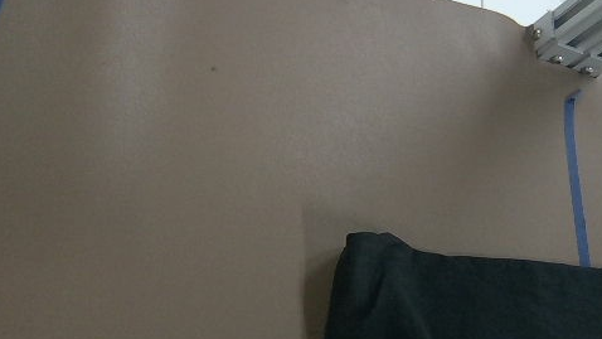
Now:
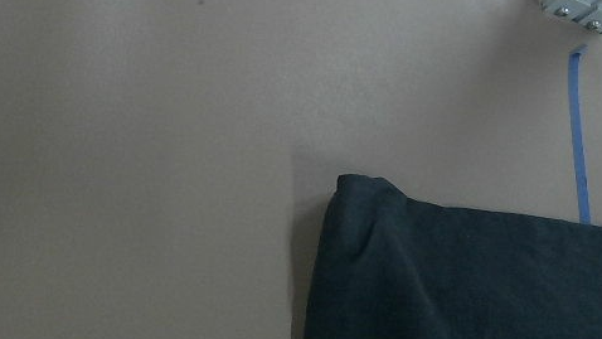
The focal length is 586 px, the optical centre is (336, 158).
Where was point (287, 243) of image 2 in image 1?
[300, 299]
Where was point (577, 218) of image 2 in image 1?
[577, 260]
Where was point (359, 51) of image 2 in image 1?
[364, 107]
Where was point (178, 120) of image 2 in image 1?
[195, 184]
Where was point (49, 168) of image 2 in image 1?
[76, 237]
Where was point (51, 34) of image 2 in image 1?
[75, 108]
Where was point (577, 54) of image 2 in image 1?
[572, 99]
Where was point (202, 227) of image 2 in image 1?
[219, 287]
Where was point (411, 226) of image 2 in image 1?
[417, 277]
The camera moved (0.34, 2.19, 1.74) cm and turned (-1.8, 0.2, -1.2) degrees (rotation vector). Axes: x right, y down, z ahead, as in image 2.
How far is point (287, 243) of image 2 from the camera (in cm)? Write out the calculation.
Same point in image 1: (300, 299)
Lens distortion: small
Without the rotation = (300, 299) rotated by (1.8, -0.2, 1.2) degrees = (295, 279)
Parallax in y = 279 − 243 = 36 px
Pixels from centre = 279 − 158 = 121 px
Depth = (focal length × move down − pixels from centre × move ahead) / parallax = (586 × 2.19 − 121 × 1.74) / 36 = (1283.34 − 210.54) / 36 = 1072.8 / 36 = 29.8 cm
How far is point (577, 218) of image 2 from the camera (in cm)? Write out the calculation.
Same point in image 1: (577, 260)
Lens distortion: small
Without the rotation = (577, 260) rotated by (1.8, -0.2, 1.2) degrees = (571, 246)
Parallax in y = 246 − 218 = 28 px
Pixels from centre = 246 − 158 = 88 px
Depth = (focal length × move down − pixels from centre × move ahead) / parallax = (586 × 2.19 − 88 × 1.74) / 28 = (1283.34 − 153.12) / 28 = 1130.22 / 28 = 40.4 cm
